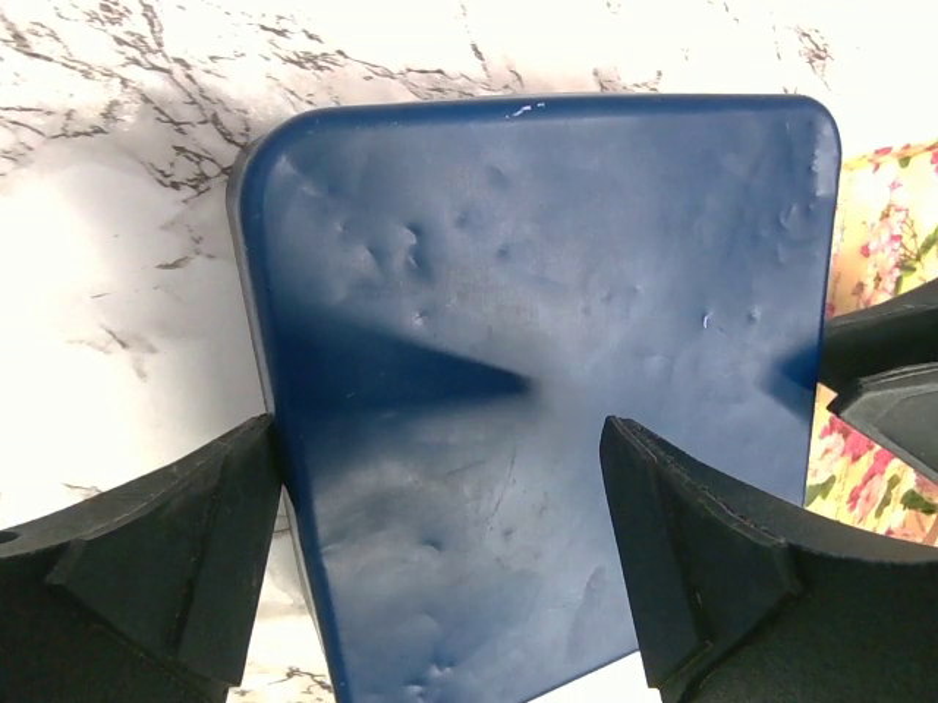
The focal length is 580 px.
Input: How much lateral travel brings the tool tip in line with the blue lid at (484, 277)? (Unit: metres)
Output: 0.009 meters to the right
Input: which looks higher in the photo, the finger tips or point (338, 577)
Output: The finger tips
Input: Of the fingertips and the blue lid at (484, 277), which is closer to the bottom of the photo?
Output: The fingertips
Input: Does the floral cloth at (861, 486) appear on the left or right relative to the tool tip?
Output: Right
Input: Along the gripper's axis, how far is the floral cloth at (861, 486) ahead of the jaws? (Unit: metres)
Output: 0.100 meters
